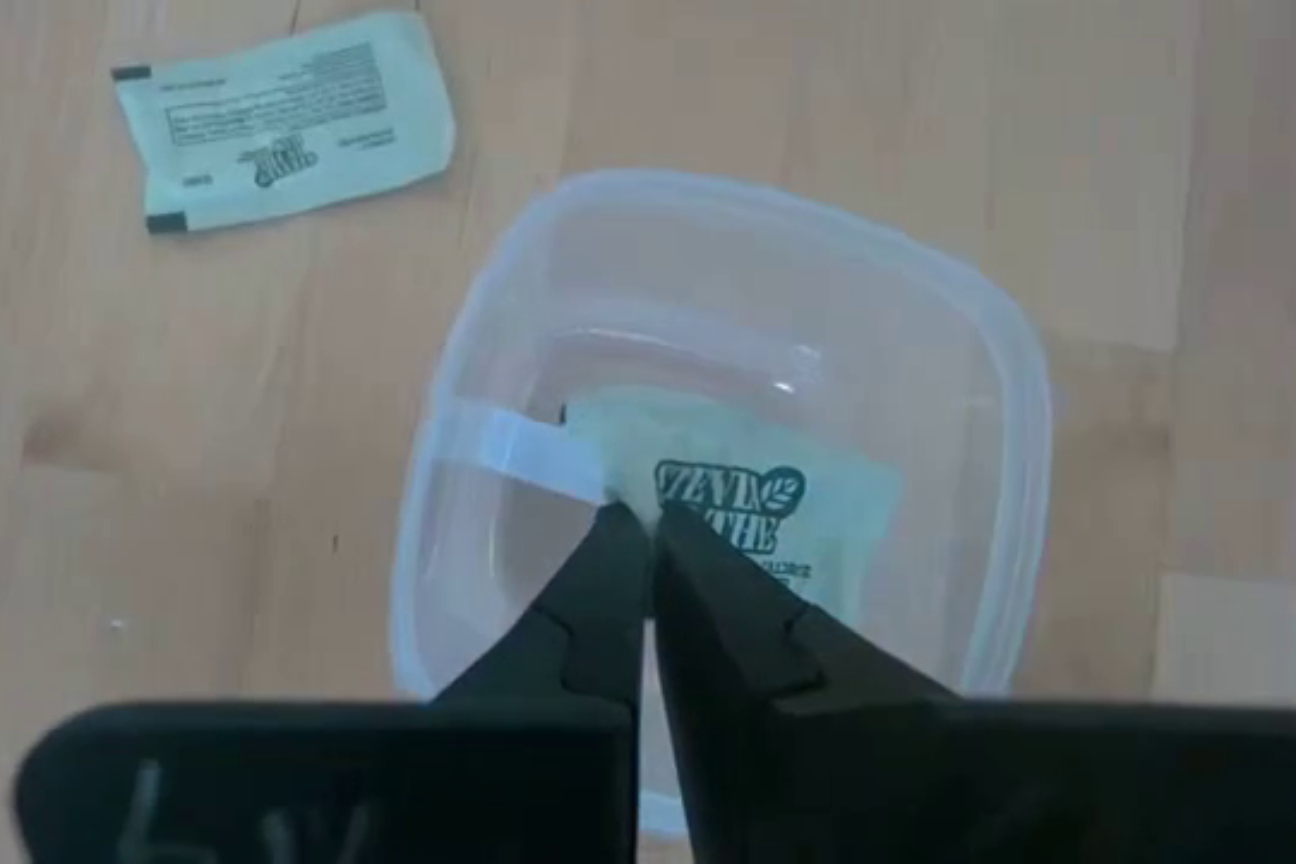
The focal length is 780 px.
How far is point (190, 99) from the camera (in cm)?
15.3
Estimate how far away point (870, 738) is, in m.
0.045
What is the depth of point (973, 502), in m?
0.162
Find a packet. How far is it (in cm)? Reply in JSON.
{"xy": [286, 128], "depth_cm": 15.4}
